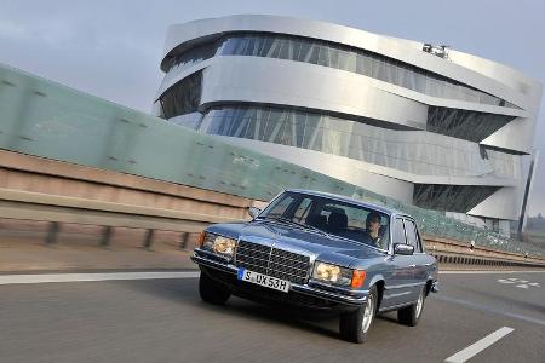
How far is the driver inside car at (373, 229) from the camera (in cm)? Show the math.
Edges: (373, 211), (372, 243)
Real size ~ 34.6 cm
Size in the image = sqrt((373 - 372)**2 + (243 - 211)**2) = 32 px
Focal length ~ 790 px
Distance from the camera = focal length * real size / size in the image = 790 * 34.6 / 32 = 854.2 cm
